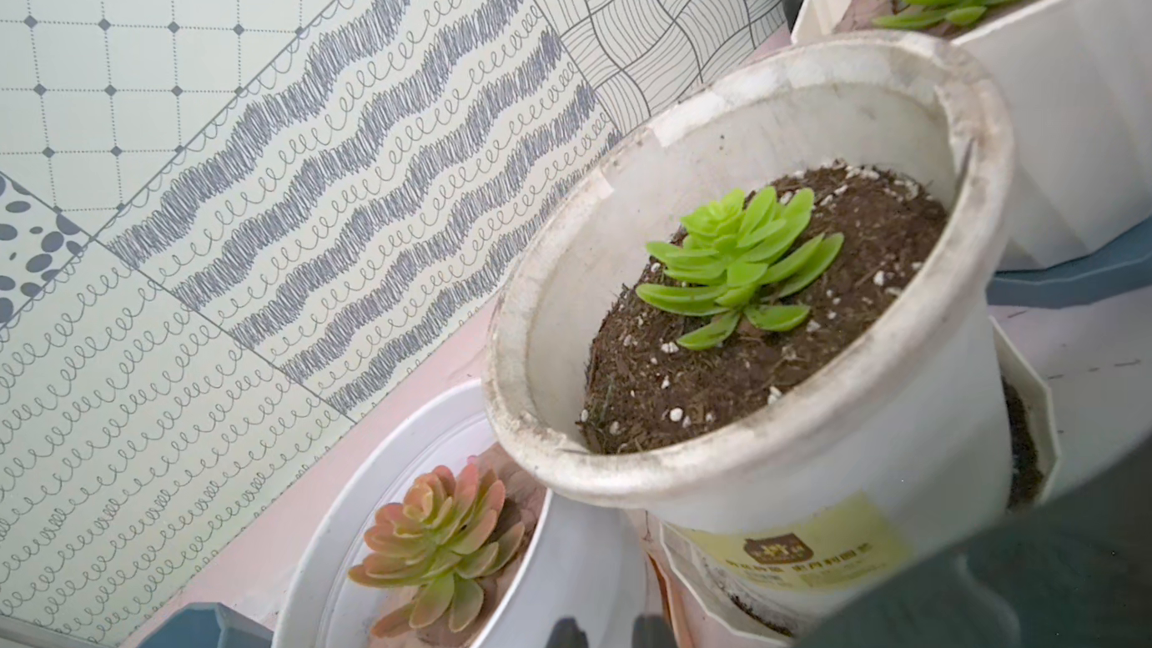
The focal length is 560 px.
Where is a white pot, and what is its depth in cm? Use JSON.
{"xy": [1096, 60], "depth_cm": 17.4}
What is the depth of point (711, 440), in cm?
11.9
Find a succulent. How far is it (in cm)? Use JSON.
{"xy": [734, 265], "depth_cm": 17.8}
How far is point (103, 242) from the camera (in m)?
0.478
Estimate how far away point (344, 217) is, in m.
0.535
